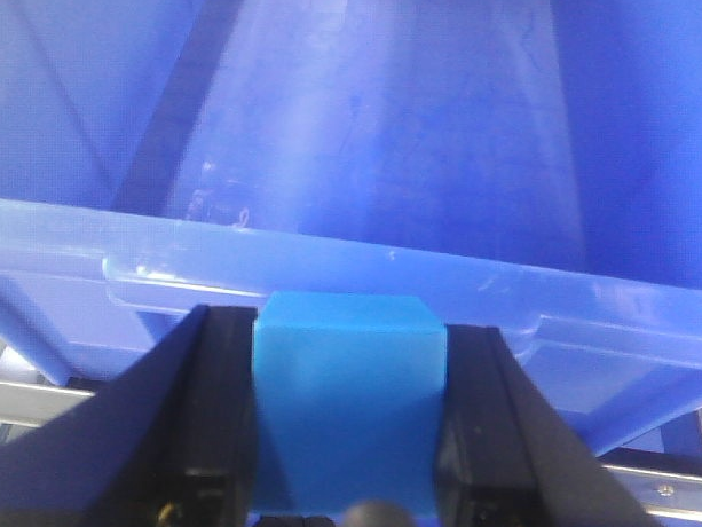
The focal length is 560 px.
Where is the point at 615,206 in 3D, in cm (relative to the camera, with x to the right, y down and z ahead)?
(15.8, -3.4, 34.3)

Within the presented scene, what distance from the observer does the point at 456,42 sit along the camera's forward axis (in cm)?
47.8

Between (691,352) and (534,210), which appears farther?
(534,210)

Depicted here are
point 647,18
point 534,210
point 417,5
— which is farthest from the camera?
point 417,5

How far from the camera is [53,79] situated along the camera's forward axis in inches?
11.14

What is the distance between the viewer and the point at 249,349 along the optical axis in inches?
3.83

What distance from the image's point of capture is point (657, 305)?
0.536 feet

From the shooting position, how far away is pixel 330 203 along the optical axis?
38.1 cm

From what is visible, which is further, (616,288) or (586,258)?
(586,258)

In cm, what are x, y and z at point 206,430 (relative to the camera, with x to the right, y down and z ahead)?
(-2.0, 2.3, 8.0)

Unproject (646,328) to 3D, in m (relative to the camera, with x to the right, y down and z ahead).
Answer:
(0.081, 0.018, 0.160)

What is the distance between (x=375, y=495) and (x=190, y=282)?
8.1cm

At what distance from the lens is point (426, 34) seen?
0.481m

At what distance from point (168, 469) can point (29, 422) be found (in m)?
0.315

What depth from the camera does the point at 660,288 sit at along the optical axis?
0.166 m

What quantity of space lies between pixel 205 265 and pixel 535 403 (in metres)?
0.102

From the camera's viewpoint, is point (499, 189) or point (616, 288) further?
point (499, 189)

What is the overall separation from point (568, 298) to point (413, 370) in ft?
0.273

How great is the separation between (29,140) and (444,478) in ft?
0.877

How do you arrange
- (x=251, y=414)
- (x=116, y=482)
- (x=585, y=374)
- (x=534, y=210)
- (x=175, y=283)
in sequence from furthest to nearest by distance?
1. (x=534, y=210)
2. (x=585, y=374)
3. (x=175, y=283)
4. (x=251, y=414)
5. (x=116, y=482)

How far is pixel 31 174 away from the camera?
27.6cm

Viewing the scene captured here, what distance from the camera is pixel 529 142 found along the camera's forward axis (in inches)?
16.60

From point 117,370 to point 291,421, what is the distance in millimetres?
223
